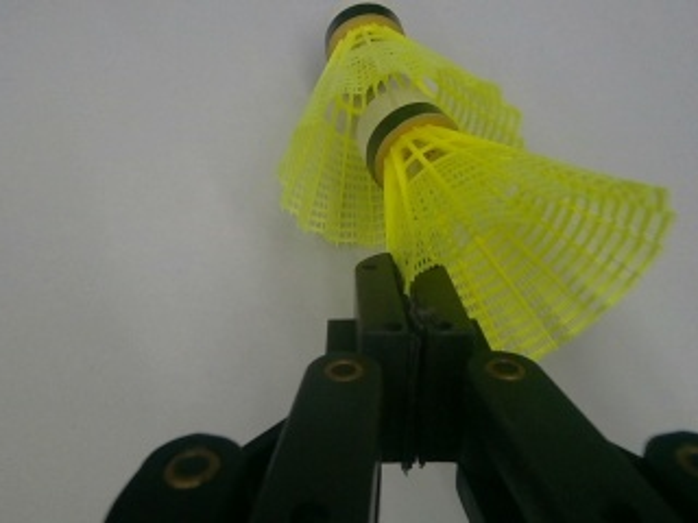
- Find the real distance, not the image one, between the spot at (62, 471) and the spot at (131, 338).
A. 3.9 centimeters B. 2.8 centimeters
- A. 3.9 centimeters
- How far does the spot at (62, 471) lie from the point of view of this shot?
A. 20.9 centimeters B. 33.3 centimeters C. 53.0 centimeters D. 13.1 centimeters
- D. 13.1 centimeters
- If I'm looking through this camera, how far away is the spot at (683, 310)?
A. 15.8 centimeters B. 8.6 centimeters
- A. 15.8 centimeters
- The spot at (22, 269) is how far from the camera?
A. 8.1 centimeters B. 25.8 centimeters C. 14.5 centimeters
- C. 14.5 centimeters
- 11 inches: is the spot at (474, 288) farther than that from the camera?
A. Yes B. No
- B. No
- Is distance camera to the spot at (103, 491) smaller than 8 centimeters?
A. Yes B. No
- B. No
